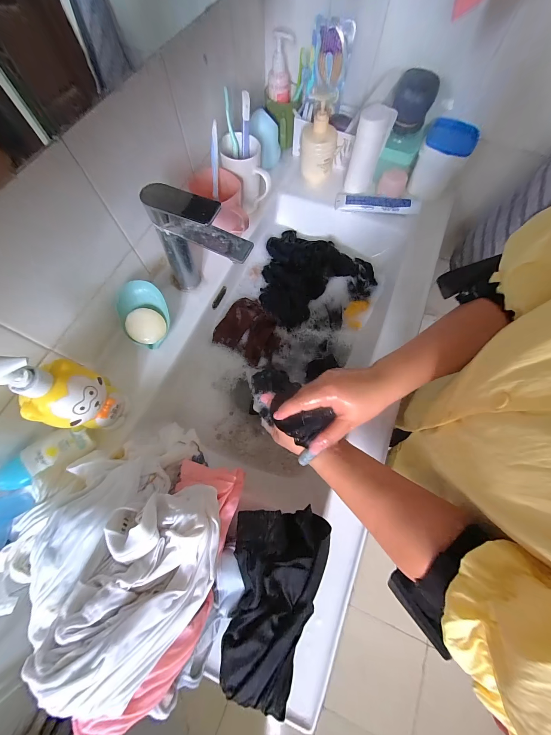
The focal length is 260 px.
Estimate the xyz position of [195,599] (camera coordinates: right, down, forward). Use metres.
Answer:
(-0.072, 0.209, 0.238)

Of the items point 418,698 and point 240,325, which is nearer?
point 240,325

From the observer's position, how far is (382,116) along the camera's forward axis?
0.473 metres

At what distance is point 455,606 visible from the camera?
189 mm

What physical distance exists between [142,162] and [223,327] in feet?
1.048

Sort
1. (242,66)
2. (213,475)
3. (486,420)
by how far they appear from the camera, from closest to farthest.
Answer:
(486,420), (213,475), (242,66)

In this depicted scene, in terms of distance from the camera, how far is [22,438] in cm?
38.3

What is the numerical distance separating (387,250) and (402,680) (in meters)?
1.559

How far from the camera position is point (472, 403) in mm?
219

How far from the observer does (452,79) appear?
1.593 feet

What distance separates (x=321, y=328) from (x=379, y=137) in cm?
38.6

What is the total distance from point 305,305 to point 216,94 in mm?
549

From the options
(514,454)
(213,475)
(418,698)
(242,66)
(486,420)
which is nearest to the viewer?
(514,454)

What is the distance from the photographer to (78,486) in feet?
1.140

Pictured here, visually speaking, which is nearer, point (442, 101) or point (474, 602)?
point (474, 602)

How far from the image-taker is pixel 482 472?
0.633ft

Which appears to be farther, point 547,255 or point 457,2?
point 457,2

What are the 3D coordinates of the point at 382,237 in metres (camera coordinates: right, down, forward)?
(0.246, -0.299, 0.590)

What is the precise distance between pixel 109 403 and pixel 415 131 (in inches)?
30.29

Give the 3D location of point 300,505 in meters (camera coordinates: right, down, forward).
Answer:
(0.041, 0.222, 0.423)

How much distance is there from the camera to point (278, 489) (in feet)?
1.435

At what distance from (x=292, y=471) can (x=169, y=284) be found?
1.381ft

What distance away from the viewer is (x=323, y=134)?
539 mm
